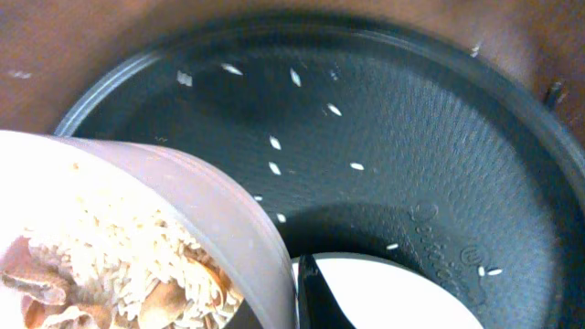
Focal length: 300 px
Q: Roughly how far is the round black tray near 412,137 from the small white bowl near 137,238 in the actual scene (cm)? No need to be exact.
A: 13 centimeters
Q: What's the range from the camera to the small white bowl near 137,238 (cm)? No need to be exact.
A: 10 centimeters
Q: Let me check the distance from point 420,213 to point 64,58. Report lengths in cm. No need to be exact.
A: 22 centimeters
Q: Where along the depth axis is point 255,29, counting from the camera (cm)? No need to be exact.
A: 14 centimeters
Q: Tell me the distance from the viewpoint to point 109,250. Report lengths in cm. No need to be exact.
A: 11 centimeters
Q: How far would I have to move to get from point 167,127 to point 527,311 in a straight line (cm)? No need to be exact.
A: 24 centimeters
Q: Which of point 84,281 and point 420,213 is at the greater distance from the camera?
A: Point 420,213
